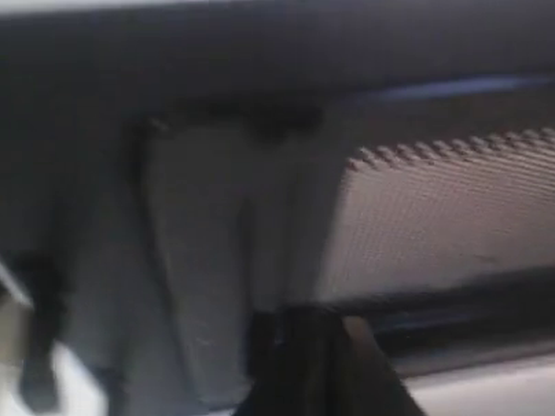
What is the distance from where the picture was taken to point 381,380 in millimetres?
94

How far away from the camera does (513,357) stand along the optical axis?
31.2 centimetres

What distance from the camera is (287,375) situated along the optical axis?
0.096 m

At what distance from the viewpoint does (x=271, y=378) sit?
3.82 inches
